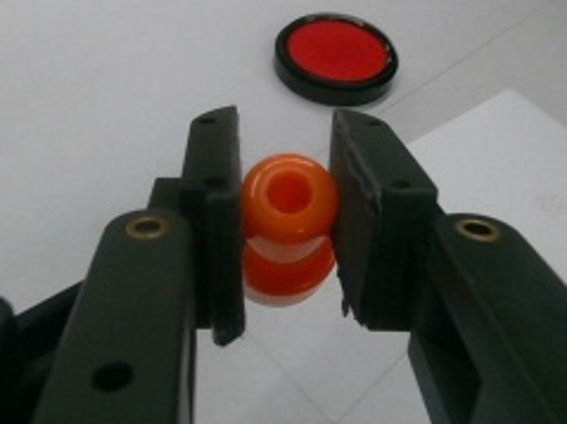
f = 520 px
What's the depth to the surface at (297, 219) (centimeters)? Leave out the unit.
10.2
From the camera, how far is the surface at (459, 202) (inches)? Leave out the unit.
9.7
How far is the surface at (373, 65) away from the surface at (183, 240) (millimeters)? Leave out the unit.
233
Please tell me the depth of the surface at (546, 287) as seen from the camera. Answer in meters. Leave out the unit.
0.069
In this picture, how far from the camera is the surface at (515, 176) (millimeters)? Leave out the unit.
261
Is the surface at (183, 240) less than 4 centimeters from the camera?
no
